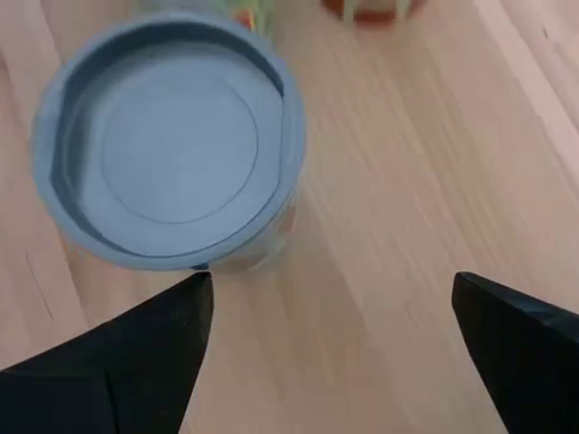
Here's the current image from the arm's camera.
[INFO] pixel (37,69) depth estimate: 35.4 cm
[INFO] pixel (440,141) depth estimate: 33.1 cm
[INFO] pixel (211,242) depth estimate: 9.5 cm
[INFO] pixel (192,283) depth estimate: 9.6 cm
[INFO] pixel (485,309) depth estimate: 9.0 cm
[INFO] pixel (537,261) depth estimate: 30.9 cm
